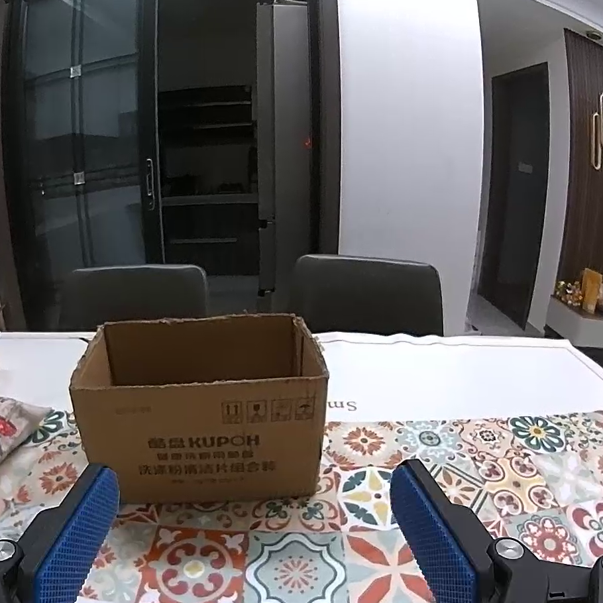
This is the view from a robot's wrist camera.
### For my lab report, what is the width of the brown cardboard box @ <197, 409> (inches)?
About 8.9 inches

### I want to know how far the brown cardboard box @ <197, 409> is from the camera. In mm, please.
About 350 millimetres

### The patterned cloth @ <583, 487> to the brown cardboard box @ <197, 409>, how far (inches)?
About 19.0 inches

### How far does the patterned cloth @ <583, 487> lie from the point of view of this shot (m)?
About 0.371 metres

